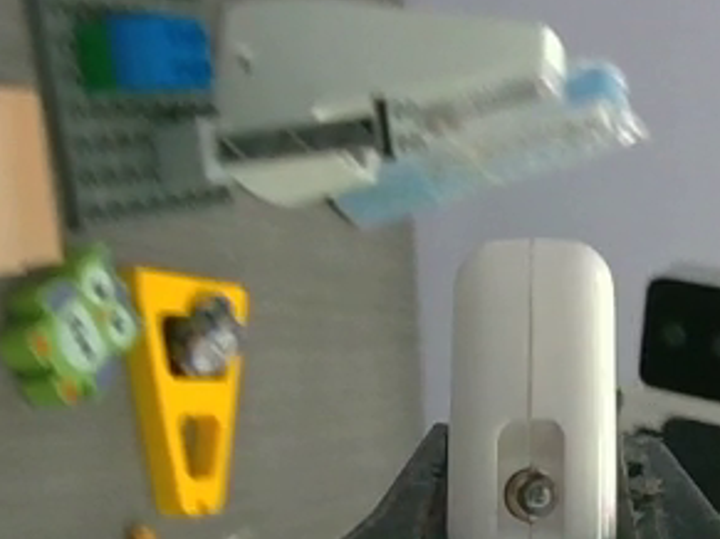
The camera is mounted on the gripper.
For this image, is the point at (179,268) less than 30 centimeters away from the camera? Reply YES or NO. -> NO
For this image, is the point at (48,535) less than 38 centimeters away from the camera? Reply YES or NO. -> NO
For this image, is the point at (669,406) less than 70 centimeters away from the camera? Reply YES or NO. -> YES
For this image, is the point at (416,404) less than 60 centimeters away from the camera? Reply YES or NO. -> NO
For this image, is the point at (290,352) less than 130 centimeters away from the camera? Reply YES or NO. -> YES
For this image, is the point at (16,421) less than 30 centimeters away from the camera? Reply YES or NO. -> NO
